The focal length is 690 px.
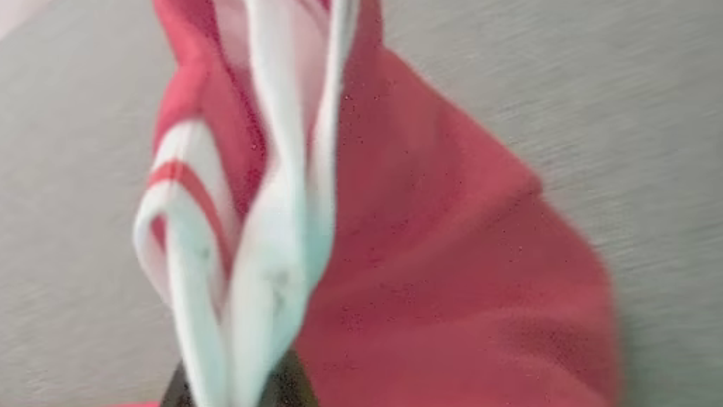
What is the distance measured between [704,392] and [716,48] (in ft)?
0.302

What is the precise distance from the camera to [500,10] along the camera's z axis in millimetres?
249

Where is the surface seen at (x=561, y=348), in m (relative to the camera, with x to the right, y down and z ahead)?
(0.040, 0.030, 0.147)

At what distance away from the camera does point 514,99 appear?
0.230 m

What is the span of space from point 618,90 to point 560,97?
15mm

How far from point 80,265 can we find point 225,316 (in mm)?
237

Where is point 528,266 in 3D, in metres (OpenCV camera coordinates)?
(0.033, 0.014, 0.151)

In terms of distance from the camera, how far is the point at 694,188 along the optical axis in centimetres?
19.5

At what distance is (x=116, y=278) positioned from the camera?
0.918 ft

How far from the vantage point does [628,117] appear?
211 millimetres

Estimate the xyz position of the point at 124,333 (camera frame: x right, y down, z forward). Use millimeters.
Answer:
(-95, 51, 264)

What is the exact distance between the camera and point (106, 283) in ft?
0.926

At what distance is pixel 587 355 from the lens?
0.510 feet

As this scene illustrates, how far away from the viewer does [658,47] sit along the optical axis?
217 mm

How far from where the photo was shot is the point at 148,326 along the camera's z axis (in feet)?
0.853

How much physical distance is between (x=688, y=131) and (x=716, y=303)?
0.047 metres
